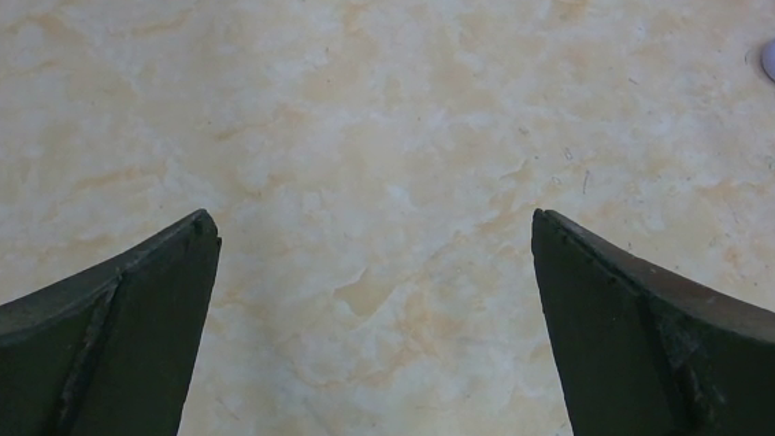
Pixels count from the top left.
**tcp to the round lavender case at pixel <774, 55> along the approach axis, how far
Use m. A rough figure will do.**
0.26 m

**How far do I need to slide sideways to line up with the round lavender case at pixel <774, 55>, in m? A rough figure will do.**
0.32 m right

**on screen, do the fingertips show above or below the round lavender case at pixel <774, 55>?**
below

